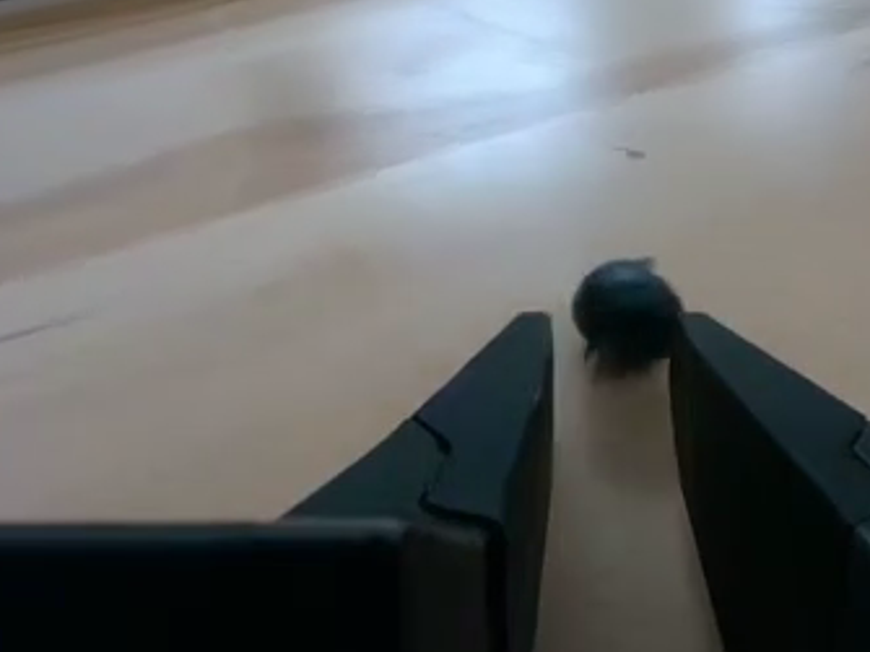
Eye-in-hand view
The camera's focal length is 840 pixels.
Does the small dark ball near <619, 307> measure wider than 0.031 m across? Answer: no
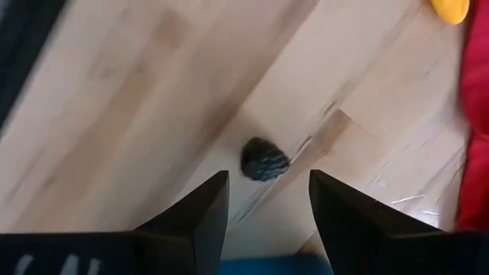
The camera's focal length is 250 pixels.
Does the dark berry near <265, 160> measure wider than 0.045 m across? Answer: no
